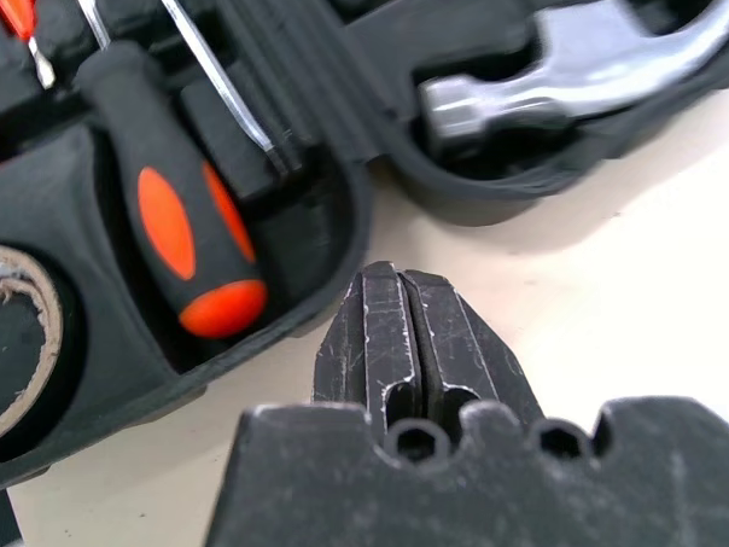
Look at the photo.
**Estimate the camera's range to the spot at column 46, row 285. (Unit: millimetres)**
123 mm

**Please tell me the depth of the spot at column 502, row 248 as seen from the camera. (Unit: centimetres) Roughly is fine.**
15 cm

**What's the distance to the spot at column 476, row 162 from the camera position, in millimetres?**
145 mm

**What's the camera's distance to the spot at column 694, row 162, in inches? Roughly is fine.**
6 in

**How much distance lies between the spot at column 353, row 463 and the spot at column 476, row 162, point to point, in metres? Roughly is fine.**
0.12 m

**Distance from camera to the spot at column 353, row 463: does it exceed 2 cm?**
Yep

